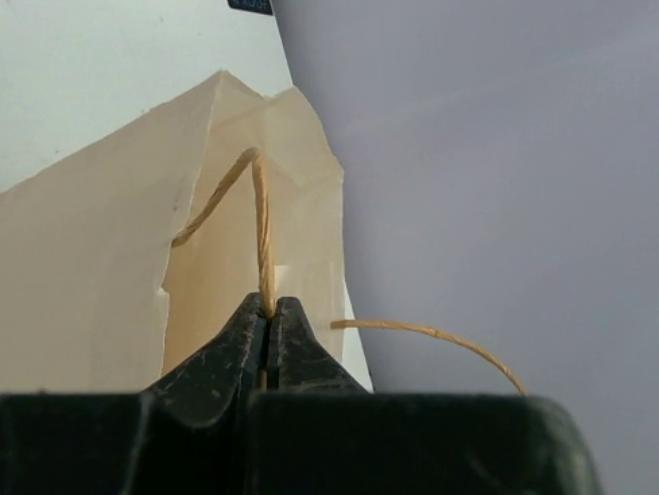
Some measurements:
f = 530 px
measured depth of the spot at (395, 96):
82.6 centimetres
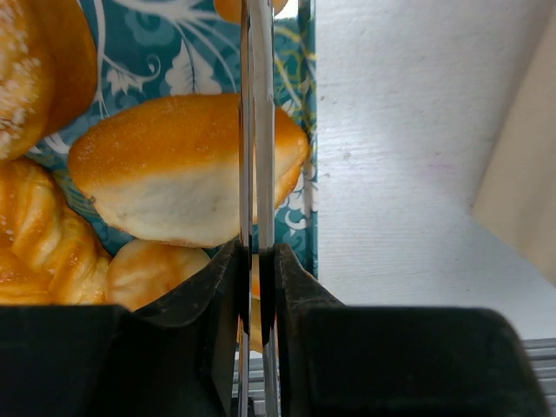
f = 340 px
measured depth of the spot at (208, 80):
21.8 centimetres
